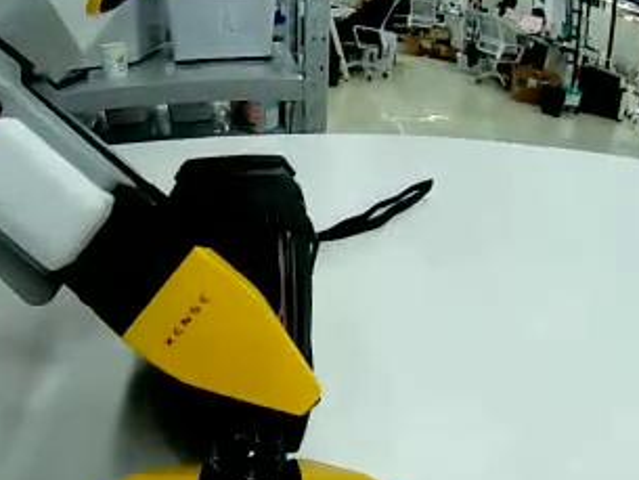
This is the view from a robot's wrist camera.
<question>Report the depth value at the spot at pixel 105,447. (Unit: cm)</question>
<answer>~13.7 centimeters</answer>
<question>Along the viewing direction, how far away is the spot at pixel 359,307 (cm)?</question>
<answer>~21.9 centimeters</answer>
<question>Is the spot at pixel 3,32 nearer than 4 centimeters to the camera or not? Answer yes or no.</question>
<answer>no</answer>
